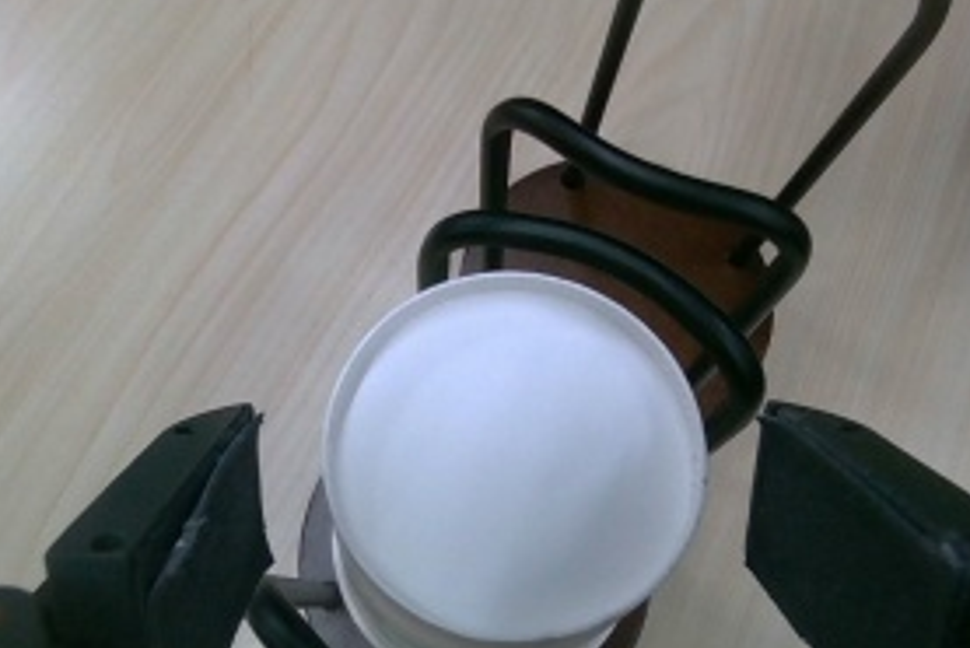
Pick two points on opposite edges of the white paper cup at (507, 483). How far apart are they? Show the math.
Real size ≈ 5.3 cm
Endpoints: (364, 339), (631, 607)
Apparent size = √((631 - 364)² + (607 - 339)²) = 378 px
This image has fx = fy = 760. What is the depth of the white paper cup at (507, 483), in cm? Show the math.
Distance = focal length × real size / apparent size = 760 × 5.3 / 378 = 10.7 cm
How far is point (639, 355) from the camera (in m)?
0.11
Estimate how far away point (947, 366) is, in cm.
26.1
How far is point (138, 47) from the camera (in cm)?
30.5
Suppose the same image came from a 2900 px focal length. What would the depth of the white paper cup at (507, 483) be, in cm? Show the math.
Distance = focal length × real size / apparent size = 2900 × 5.3 / 378 = 40.7 cm
